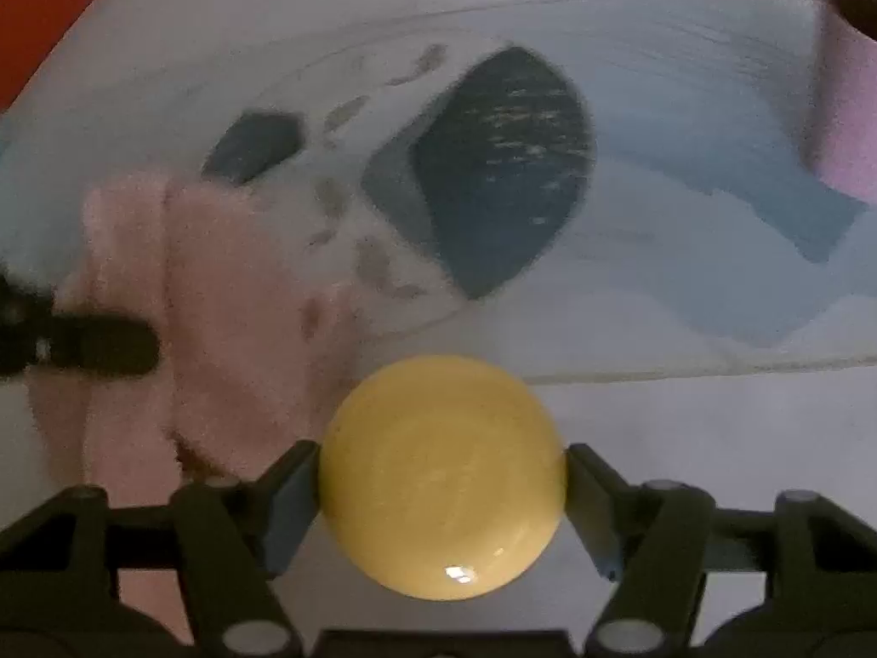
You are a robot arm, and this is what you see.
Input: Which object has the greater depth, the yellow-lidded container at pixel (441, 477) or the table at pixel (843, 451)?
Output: the table
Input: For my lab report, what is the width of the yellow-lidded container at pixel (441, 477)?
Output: 51 mm
